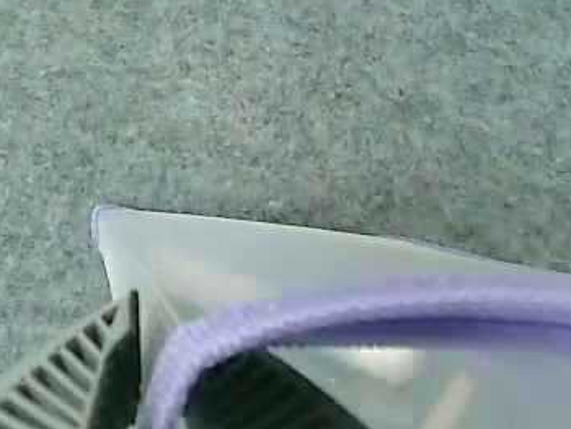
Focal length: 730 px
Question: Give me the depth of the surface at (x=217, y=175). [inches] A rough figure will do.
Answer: 12 inches.

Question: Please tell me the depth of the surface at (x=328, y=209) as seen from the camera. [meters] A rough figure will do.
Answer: 0.32 meters.

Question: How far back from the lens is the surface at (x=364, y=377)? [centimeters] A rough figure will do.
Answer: 28 centimeters.

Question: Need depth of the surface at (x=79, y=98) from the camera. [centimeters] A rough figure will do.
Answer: 31 centimeters.

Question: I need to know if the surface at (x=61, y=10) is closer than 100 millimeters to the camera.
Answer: No.

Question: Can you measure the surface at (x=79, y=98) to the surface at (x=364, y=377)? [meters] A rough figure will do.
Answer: 0.16 meters.

